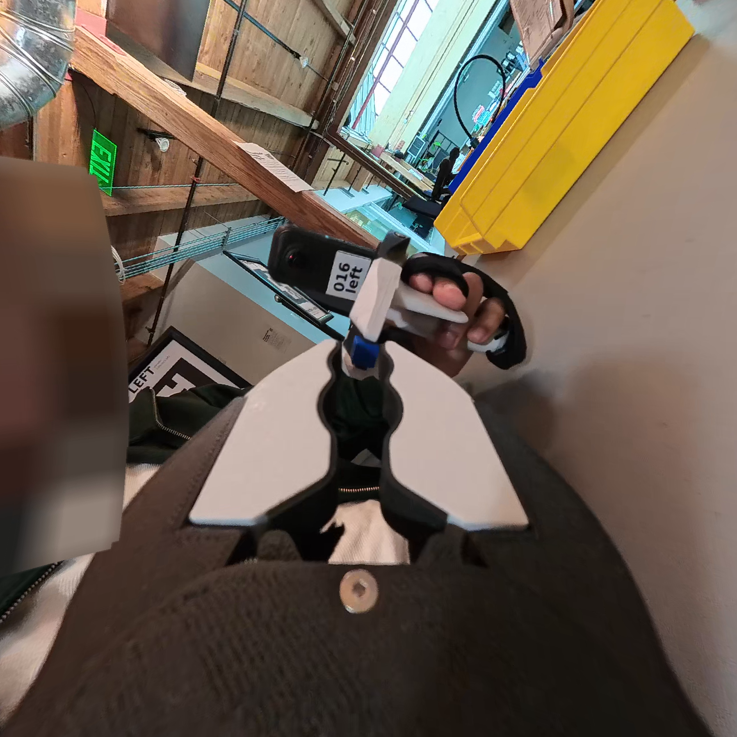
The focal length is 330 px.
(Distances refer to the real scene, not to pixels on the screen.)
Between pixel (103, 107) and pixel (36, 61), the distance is 1.508 meters.
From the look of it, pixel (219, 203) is 4.700 meters from the camera.
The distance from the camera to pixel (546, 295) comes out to 0.296 meters.
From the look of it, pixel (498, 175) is 0.389 meters from the camera.
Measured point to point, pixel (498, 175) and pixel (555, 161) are 0.067 meters apart.
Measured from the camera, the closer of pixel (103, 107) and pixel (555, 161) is pixel (555, 161).
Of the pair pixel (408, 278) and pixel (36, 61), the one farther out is pixel (36, 61).
